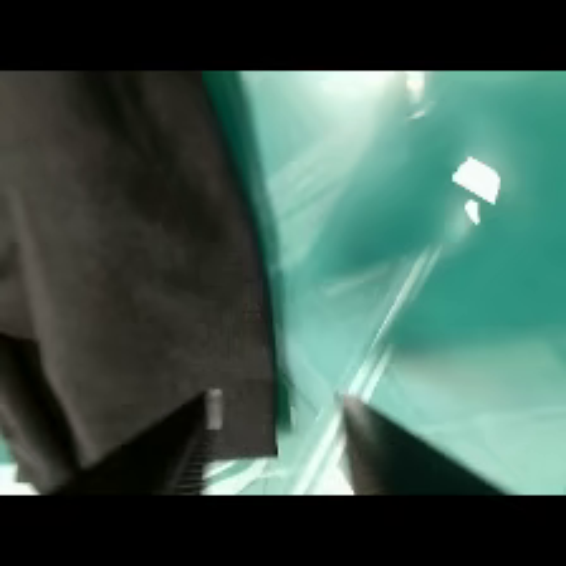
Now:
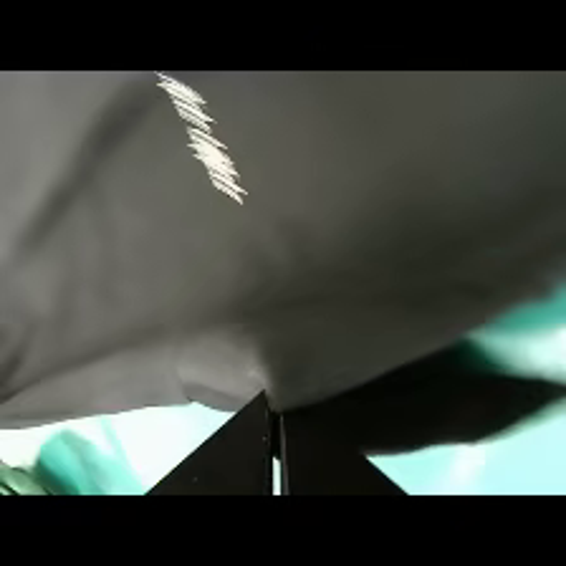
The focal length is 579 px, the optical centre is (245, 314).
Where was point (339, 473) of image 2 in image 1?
on the gripper
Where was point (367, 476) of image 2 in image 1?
on the gripper
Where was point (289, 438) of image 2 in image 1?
on the gripper
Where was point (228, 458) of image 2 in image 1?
on the gripper
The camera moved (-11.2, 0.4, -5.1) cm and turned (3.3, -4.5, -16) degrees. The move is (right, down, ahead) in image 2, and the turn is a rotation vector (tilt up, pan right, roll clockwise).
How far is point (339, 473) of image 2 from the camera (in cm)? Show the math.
Match in image 1: it moves with the camera, so can't triangulate
Estimated depth ≈ 11.2 cm
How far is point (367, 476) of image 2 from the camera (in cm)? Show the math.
Match in image 1: it moves with the camera, so can't triangulate
Estimated depth ≈ 11.0 cm
